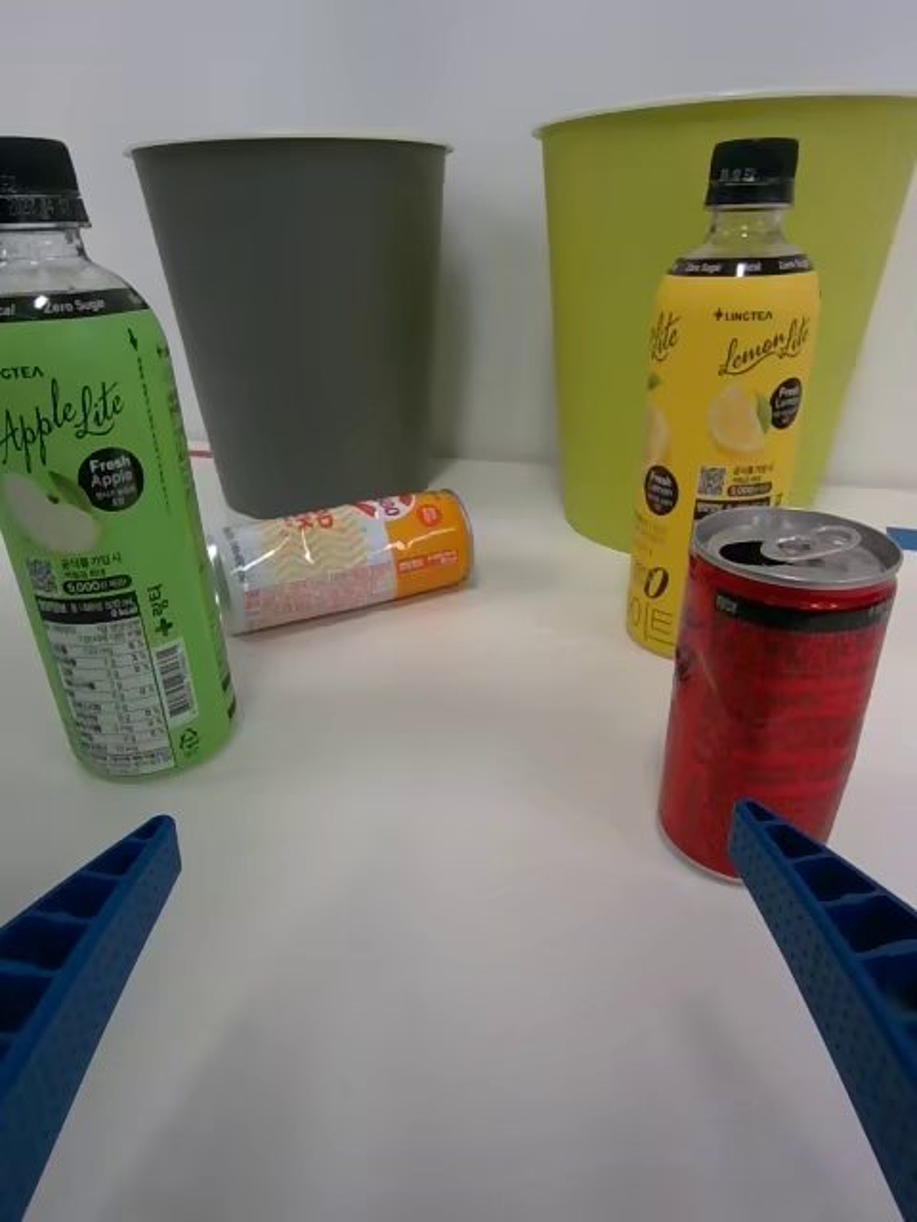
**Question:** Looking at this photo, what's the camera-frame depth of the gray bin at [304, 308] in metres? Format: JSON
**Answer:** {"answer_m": 0.450}

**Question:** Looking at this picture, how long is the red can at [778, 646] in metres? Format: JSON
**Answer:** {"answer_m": 0.111}

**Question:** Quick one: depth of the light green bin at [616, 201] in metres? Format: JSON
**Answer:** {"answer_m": 0.365}

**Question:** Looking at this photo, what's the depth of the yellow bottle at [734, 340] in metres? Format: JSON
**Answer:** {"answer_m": 0.275}

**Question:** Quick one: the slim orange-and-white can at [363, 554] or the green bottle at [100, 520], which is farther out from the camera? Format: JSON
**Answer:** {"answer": "slim orange-and-white can"}

